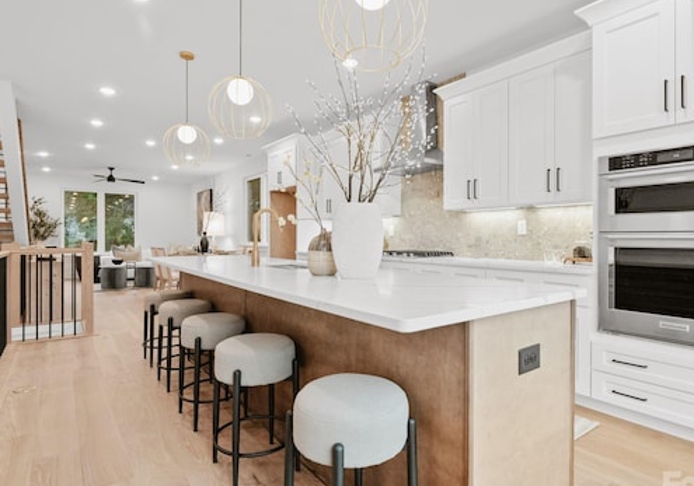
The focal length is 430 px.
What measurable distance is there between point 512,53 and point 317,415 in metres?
3.71

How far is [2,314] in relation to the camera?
412cm

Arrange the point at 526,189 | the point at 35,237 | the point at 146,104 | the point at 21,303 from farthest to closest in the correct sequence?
the point at 35,237
the point at 146,104
the point at 21,303
the point at 526,189

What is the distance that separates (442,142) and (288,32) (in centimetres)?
178

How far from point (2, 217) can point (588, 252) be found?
7.24m

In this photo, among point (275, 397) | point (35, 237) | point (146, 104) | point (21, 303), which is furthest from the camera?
point (35, 237)

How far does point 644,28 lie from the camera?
8.05 feet

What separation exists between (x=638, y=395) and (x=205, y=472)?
2386 mm

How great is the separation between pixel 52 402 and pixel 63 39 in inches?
116

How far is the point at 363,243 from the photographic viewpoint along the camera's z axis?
1885mm

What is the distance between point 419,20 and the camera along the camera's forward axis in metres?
3.20

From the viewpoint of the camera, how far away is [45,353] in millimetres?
4091

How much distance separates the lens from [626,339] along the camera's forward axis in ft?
8.33

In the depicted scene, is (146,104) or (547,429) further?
(146,104)

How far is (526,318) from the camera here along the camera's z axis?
1426 mm

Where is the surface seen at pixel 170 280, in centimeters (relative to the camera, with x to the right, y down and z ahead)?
(-290, 62, 721)

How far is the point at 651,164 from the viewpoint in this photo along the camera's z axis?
7.96 ft

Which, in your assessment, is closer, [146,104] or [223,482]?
[223,482]

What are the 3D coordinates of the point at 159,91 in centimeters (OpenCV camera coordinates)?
(-217, -176, 507)

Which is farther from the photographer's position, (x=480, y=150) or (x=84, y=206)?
(x=84, y=206)

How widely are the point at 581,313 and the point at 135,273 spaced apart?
875 cm

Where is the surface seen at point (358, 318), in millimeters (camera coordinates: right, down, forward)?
(32, 202, 1157)

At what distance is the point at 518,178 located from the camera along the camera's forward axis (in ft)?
11.3
